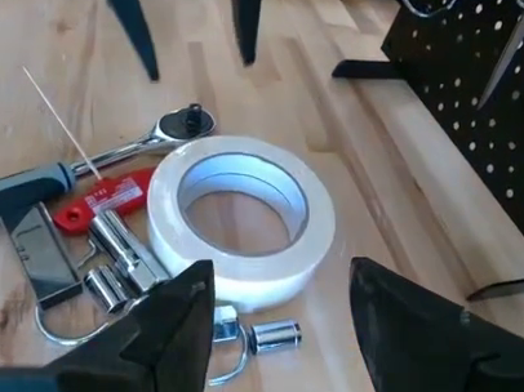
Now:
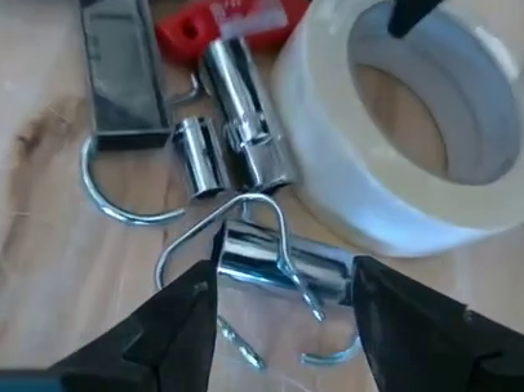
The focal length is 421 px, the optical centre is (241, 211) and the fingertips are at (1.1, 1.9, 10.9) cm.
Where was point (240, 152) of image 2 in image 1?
[127, 276]
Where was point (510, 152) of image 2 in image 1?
[303, 216]
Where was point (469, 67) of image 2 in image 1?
[265, 172]
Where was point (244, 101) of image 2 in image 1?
[121, 245]
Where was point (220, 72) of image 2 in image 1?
[102, 234]
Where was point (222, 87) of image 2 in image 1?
[106, 242]
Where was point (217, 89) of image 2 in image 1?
[104, 245]
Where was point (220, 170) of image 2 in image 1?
[118, 292]
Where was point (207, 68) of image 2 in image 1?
[94, 235]
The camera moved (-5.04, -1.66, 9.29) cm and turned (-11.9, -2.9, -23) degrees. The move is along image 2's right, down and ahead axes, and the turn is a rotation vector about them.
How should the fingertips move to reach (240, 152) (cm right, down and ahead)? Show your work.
In image 1: (127, 276)
Lens distortion: small
Corrected for the turn = (127, 276) rotated by (11.9, 2.9, 23) degrees = (150, 145)
Shift in x = 150 - 240 = -90 px
Pixels from centre = 150 - 241 = -91 px
Depth = (focal length * move right - pixels from centre * move ahead) / shift = (421 * (-5.04) - (-91) * 9.29) / (-90) = (-2121.84 - (-845.39)) / (-90) = -1276.45 / (-90) = 14.2 cm
Right of the camera = (x - centre x) * depth / focal length = (240 - 241) * 14.2 / 421 = 0.0 cm
Down from the camera = (y - centre y) * depth / focal length = (152 - 211) * 14.2 / 421 = -2.0 cm
Offset = (right, down, depth) - fingertips = (0.0, -2.0, 14.2) - (1.1, 1.9, 10.9) = (-1.1, -3.9, 3.3) cm
Is that point where the fingertips would close? no
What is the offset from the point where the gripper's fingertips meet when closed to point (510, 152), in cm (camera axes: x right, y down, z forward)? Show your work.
In image 1: (303, 216)
Lens distortion: small
Corrected for the turn = (303, 216) rotated by (11.9, 2.9, 23) degrees = (336, 158)
Shift in x = 336 - 510 = -174 px
Pixels from centre = 336 - 241 = 95 px
Depth = (focal length * move right - pixels from centre * move ahead) / shift = (421 * (-5.04) - 95 * 9.29) / (-174) = (-2121.84 - 882.55) / (-174) = -3004.39 / (-174) = 17.3 cm
Right of the camera = (x - centre x) * depth / focal length = (510 - 241) * 17.3 / 421 = 11.1 cm
Down from the camera = (y - centre y) * depth / focal length = (152 - 211) * 17.3 / 421 = -2.4 cm
Offset = (right, down, depth) - fingertips = (11.1, -2.4, 17.3) - (1.1, 1.9, 10.9) = (10.0, -4.3, 6.4) cm
Is that point where the fingertips would close? no
